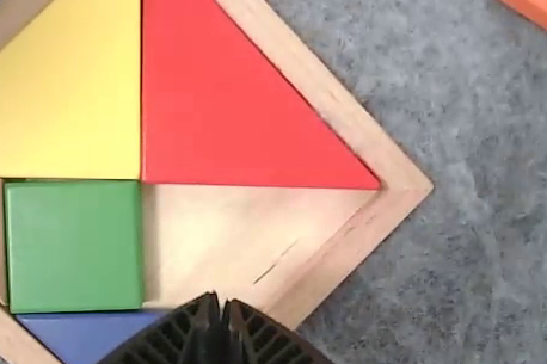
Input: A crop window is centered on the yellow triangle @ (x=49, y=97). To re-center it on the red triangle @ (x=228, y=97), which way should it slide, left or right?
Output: right
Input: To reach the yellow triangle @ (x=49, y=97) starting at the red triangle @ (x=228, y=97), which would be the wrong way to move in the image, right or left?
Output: right
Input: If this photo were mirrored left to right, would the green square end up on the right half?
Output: yes
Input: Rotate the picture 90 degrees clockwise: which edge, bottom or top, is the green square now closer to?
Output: top
